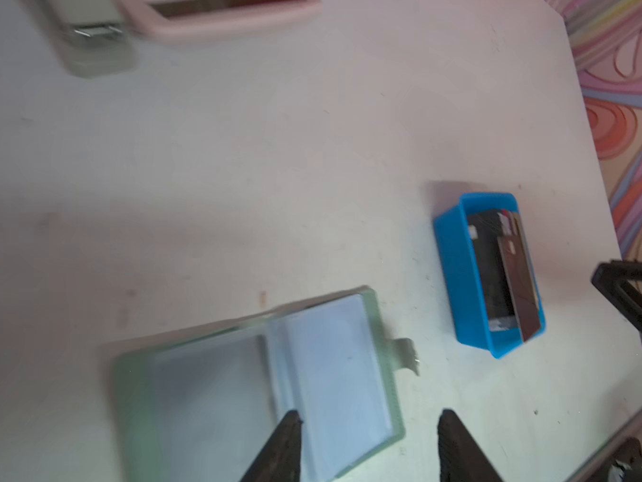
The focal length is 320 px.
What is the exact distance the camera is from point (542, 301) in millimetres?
351

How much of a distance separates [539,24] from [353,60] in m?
0.473

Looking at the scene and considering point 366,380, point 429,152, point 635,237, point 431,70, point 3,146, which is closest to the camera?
point 3,146

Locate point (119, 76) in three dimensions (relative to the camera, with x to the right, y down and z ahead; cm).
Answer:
(-10.8, -8.4, 19.8)

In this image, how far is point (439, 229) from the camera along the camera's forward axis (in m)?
0.280

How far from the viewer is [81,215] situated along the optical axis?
17.7 centimetres

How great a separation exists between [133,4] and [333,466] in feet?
0.845

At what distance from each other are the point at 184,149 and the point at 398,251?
167mm

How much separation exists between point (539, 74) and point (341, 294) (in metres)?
0.510

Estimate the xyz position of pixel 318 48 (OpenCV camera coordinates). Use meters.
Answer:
(0.001, -0.147, 0.269)

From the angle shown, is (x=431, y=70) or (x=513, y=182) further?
(x=513, y=182)

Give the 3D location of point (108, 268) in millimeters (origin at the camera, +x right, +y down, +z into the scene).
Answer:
(-102, 13, 177)

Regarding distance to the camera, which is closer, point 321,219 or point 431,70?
point 321,219

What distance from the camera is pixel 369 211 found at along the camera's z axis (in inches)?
10.14

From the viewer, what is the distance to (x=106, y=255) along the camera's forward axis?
6.99 inches

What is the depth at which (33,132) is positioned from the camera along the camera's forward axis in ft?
0.579

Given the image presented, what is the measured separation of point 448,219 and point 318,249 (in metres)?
0.122

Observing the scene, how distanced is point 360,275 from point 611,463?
16.33 inches

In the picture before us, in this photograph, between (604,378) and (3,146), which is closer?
(3,146)

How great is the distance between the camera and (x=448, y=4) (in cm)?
38.2

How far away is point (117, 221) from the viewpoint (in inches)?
7.19

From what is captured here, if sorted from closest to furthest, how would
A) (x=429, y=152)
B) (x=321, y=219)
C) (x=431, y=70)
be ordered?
1. (x=321, y=219)
2. (x=429, y=152)
3. (x=431, y=70)

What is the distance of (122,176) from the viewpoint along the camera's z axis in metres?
0.188
